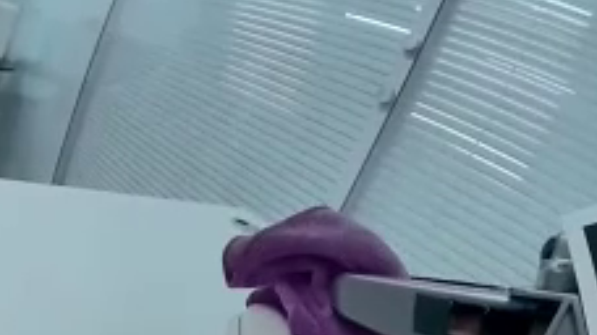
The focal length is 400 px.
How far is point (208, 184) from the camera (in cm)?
95.1
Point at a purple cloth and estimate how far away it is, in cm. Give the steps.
Location: (297, 260)
Edges: (286, 321), (357, 223)
Size in pixels = sqrt((357 - 286)^2 + (321 - 223)^2) = 121 px
Real size: about 7.2 cm
Depth = focal length * real size / size in pixels = 400 * 7.2 / 121 = 23.8 cm
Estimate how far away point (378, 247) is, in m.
0.226
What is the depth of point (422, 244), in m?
0.670
